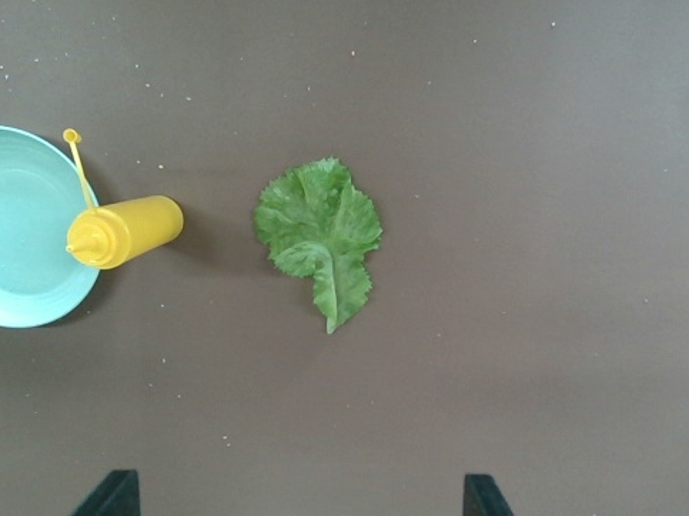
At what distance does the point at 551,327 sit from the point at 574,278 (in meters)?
0.054

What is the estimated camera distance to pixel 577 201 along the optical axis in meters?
0.542

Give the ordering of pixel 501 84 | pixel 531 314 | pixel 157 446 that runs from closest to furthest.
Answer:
pixel 501 84 → pixel 531 314 → pixel 157 446

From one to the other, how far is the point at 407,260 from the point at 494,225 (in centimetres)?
9.2

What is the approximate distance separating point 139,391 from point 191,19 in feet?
1.250

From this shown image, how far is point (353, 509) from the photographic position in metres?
0.605

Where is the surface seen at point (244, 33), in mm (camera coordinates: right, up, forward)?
(-93, 210, 525)

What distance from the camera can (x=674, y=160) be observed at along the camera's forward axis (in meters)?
0.533

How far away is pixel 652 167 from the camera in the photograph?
21.05 inches

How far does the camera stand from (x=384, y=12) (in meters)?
0.519

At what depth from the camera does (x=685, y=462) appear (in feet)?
1.918

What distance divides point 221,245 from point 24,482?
364 mm

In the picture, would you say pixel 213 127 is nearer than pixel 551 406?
Yes

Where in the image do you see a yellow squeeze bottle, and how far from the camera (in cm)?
(126, 231), 42.0 cm

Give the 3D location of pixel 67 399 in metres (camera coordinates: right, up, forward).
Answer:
(-0.303, -0.155, 0.593)

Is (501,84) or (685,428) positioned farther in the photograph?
(685,428)

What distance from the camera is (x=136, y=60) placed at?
0.531 meters

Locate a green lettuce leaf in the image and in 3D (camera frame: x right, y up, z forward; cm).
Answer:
(323,233), at (-2.1, 2.4, 54.4)

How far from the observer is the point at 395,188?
1.790 ft
